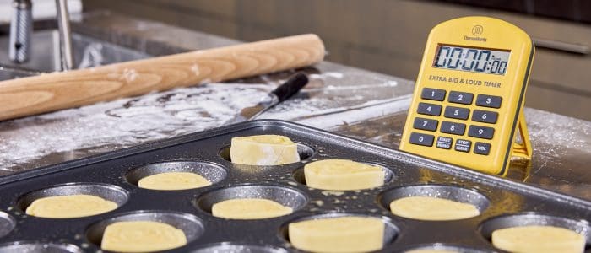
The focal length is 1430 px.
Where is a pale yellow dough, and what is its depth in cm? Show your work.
Pixel: (69, 206)
Edges: (27, 208), (116, 204)
Size in pixels = sqrt((116 - 27)^2 + (208 - 204)^2) = 89 px
Real size ≈ 6.0 cm
Distance = focal length * real size / size in pixels = 1430 * 6.0 / 89 = 96.4 cm
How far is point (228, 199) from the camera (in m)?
0.983
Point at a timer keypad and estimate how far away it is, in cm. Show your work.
Pixel: (453, 125)
Edges: (414, 120), (496, 121)
Size in pixels = sqrt((496 - 414)^2 + (121 - 120)^2) = 82 px
Real size ≈ 6.1 cm
Distance = focal length * real size / size in pixels = 1430 * 6.1 / 82 = 106.4 cm
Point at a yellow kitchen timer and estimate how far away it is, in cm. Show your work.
Pixel: (471, 94)
Edges: (458, 164), (486, 17)
Size in pixels = sqrt((486 - 458)^2 + (164 - 17)^2) = 150 px
Real size ≈ 11.2 cm
Distance = focal length * real size / size in pixels = 1430 * 11.2 / 150 = 106.8 cm
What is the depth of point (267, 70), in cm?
145.3
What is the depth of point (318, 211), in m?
0.936
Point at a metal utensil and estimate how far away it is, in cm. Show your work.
Pixel: (272, 99)
Edges: (224, 124), (306, 77)
Size in pixels = sqrt((306 - 224)^2 + (124 - 77)^2) = 95 px
Real size ≈ 8.8 cm
Distance = focal length * real size / size in pixels = 1430 * 8.8 / 95 = 132.5 cm
